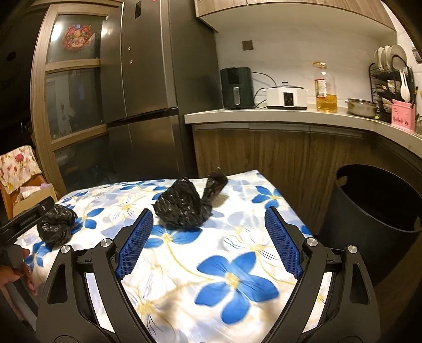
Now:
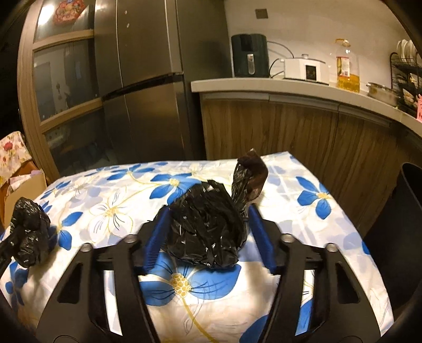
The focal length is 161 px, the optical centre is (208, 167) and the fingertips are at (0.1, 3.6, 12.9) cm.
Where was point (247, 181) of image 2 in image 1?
[214, 187]
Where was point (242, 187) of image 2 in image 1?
[210, 191]
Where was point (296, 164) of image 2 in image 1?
[260, 178]
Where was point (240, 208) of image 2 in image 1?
[205, 199]
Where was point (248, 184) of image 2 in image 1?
[214, 189]
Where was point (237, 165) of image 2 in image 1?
[209, 177]
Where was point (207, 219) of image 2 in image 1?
[182, 197]
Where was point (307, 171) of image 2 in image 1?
[267, 182]
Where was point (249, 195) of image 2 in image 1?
[214, 195]
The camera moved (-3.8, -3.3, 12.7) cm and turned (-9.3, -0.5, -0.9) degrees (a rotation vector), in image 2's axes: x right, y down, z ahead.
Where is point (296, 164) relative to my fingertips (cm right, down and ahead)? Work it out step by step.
Same point in image 1: (260, 178)
Lens distortion: too large to triangulate
Estimated depth ≈ 30.5 cm
Right of the camera ≈ 18.5 cm
Down from the camera ≈ -0.8 cm
From the fingertips = (right, down, depth) − fingertips = (18.5, -0.8, 30.5) − (0.1, 3.6, 12.9) = (18.4, -4.4, 17.6) cm
Between the fingers? no
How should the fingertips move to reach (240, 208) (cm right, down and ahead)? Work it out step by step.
Same point in image 1: (205, 199)
Lens distortion: small
Without the rotation = (205, 199) rotated by (9.3, 0.5, 0.9) degrees = (206, 172)
Shift in y = 172 − 208 = -36 px
Pixels from centre = 172 − 167 = 5 px
Depth = (focal length × move down − pixels from centre × move ahead) ÷ shift = (161 × (-3.3) − 5 × 12.7) ÷ (-36) = (-531.3 − 63.5) ÷ (-36) = -594.8 ÷ (-36) = 16.5 cm
Right of the camera ≈ 3.4 cm
Down from the camera ≈ 4.3 cm
From the fingertips = (right, down, depth) − fingertips = (3.4, 4.3, 16.5) − (0.1, 3.6, 12.9) = (3.3, 0.7, 3.6) cm
Between the fingers? no
